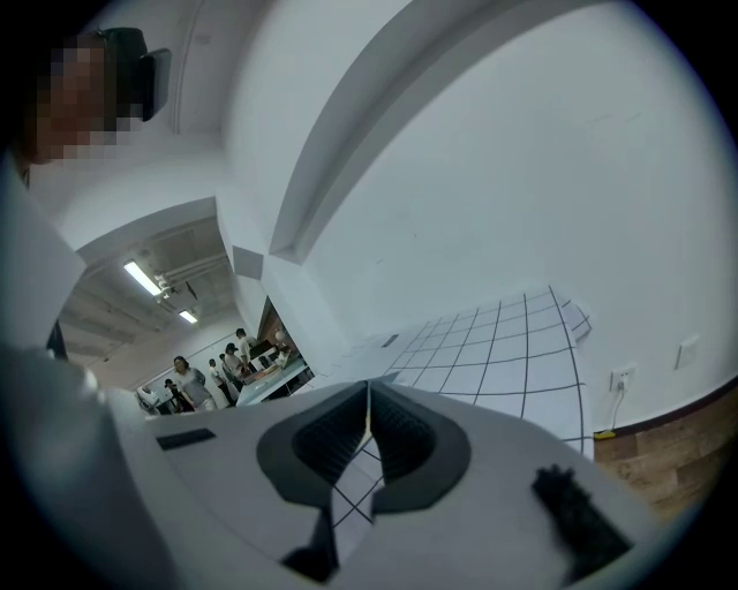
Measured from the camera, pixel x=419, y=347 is 467 mm away.
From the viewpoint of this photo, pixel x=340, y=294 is 909 mm away.
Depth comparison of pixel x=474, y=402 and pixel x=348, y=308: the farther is pixel x=348, y=308.
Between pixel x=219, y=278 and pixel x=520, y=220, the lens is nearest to pixel x=520, y=220.
